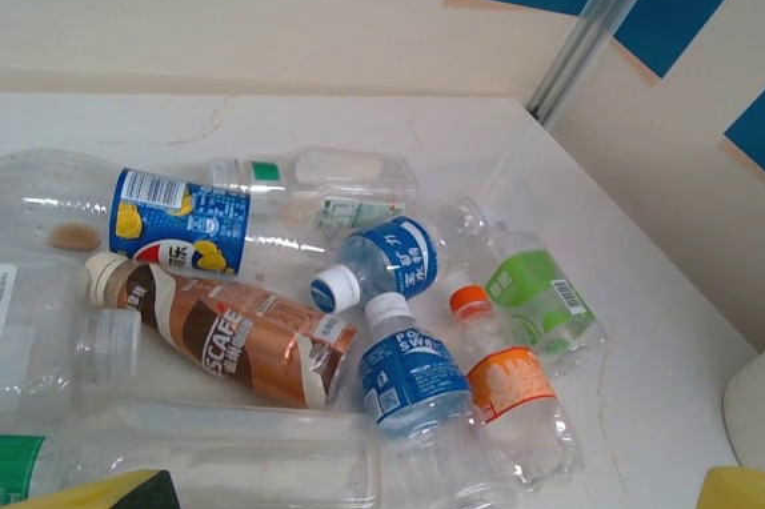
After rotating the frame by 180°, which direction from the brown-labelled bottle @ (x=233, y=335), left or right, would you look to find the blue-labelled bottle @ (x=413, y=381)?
Left
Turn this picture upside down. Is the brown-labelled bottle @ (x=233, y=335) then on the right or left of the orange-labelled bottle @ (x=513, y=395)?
Right
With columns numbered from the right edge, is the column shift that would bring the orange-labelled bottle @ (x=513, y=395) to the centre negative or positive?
Positive
